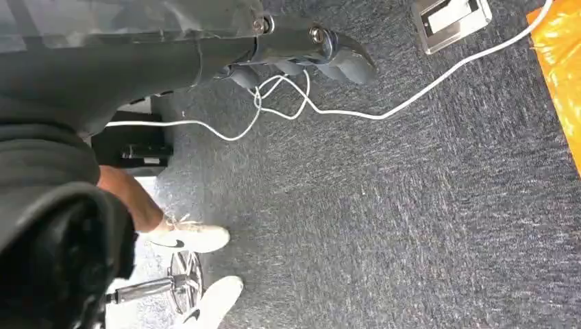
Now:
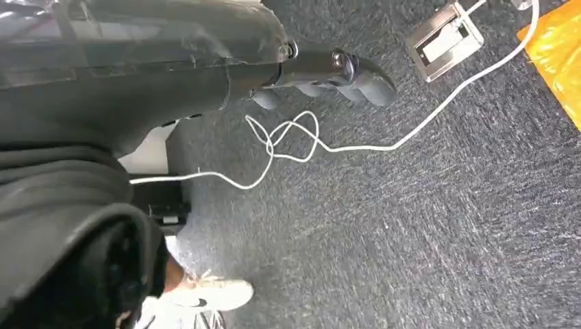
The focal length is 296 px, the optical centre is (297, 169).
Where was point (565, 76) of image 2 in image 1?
[563, 68]
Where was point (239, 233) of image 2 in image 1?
[220, 182]
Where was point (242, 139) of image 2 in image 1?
[230, 87]
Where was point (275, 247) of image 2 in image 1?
[254, 200]
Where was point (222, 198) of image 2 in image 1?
[205, 145]
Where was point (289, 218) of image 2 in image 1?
[270, 173]
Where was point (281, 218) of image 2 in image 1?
[263, 172]
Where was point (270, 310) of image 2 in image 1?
[244, 256]
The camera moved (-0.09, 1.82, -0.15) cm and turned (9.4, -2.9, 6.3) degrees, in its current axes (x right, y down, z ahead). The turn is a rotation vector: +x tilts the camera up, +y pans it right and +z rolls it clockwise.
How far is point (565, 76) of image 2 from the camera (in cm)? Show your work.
Same point in image 1: (563, 68)
Lens distortion: small
Corrected for the turn = (563, 68) rotated by (-9.4, 2.9, -6.3) degrees = (567, 88)
Disparity in y = 88 - 76 = 12 px
Pixels from centre = 88 - 169 = -81 px
Depth = (focal length * move down - pixels from centre * move ahead) / disparity = (296 * 1.82 - (-81) * (-0.15)) / 12 = (538.72 - 12.15) / 12 = 526.57 / 12 = 43.9 cm
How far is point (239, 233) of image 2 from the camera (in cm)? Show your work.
Same point in image 1: (220, 182)
Lens distortion: small
Corrected for the turn = (220, 182) rotated by (-9.4, 2.9, -6.3) degrees = (239, 239)
Disparity in y = 239 - 233 = 6 px, too small to triangulate
Depth by eye ~ 111.4 cm
